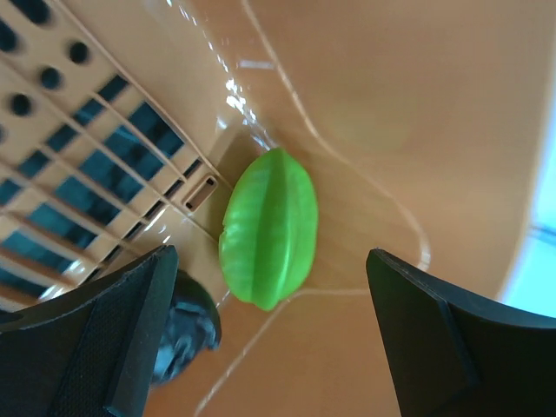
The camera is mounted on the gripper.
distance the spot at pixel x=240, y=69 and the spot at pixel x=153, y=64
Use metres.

My estimate is 0.050 m.

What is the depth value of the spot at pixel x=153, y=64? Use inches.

About 6.6 in from the camera.

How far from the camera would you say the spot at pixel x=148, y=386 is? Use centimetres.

That's 11.3 cm.

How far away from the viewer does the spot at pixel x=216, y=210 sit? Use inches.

Approximately 8.7 in.

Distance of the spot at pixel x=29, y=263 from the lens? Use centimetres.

The spot at pixel x=29, y=263 sits about 16.0 cm away.

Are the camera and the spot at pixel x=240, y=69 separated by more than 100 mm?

Yes.

